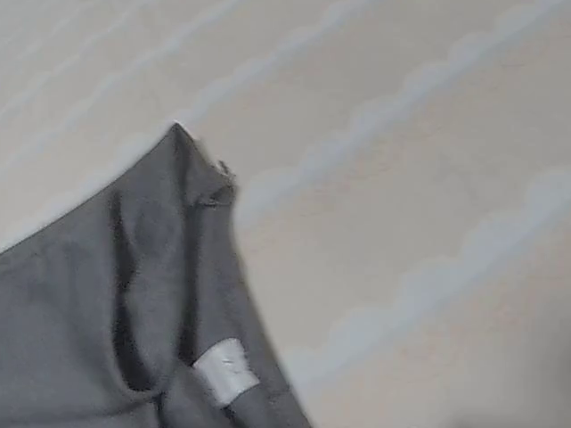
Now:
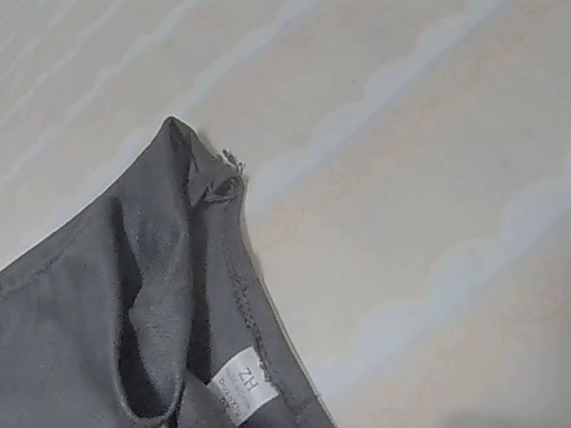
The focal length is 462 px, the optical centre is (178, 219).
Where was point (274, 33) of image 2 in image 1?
[275, 61]
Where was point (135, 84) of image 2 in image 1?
[138, 92]
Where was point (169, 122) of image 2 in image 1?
[174, 128]
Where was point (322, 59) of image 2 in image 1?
[317, 89]
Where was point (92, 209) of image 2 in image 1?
[92, 202]
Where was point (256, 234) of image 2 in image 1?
[244, 239]
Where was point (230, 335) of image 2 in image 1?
[214, 326]
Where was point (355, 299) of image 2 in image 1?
[331, 302]
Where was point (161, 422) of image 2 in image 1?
[149, 399]
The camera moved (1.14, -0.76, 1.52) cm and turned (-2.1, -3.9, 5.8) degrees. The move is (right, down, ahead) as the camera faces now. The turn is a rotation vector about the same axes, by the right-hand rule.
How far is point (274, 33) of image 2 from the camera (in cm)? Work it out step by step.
In image 1: (275, 61)
Lens distortion: too large to triangulate
Estimated depth ≈ 21.5 cm
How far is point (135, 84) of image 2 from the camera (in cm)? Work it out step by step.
In image 1: (138, 92)
Lens distortion: small
Without the rotation = (138, 92) rotated by (2.1, 3.9, -5.8) degrees = (156, 77)
Parallax in x = 156 − 135 = 21 px
Pixels from centre = 156 − 178 = -22 px
Depth = (focal length × move right − pixels from centre × move ahead) ÷ parallax = (462 × 1.14 − (-22) × 1.52) ÷ 21 = (526.68 − (-33.44)) ÷ 21 = 560.12 ÷ 21 = 26.7 cm
